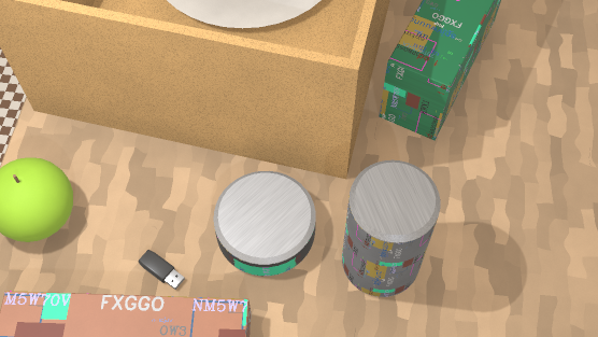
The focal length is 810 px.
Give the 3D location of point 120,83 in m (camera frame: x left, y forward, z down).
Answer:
(0.149, 0.676, -0.071)

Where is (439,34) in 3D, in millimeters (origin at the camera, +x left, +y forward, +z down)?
(-121, 691, -115)

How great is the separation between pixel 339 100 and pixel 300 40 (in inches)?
7.70

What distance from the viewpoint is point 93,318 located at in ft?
2.06

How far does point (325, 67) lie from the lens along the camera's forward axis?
0.58 m

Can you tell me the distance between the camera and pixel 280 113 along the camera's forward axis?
656mm

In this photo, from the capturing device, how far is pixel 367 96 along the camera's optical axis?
0.77 m

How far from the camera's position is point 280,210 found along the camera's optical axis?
26.51 inches

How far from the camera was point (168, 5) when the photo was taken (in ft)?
2.68

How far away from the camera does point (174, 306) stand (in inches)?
24.88

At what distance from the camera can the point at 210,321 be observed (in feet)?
2.06

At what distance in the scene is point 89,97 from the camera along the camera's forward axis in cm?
71.1

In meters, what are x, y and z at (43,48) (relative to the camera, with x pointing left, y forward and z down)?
(0.208, 0.658, -0.097)
